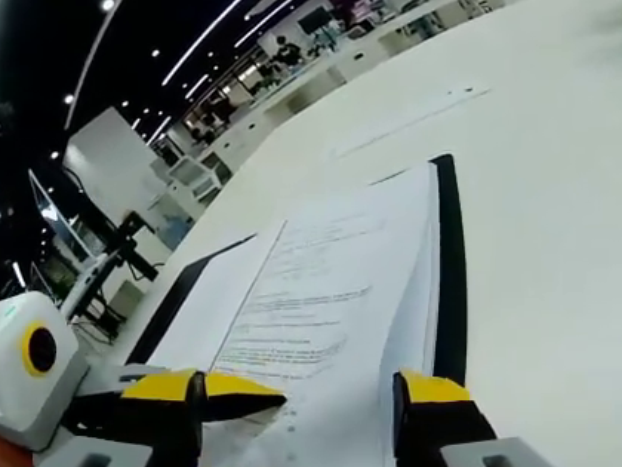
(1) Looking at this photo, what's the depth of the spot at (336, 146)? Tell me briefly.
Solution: Maybe 0.502 metres.
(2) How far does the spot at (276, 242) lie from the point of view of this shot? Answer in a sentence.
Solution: That's 0.354 metres.
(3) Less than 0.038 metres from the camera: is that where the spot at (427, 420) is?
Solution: No.
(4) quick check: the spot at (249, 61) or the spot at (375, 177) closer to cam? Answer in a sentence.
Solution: That's the spot at (375, 177).
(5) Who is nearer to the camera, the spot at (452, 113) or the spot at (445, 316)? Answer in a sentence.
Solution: The closer one is the spot at (445, 316).
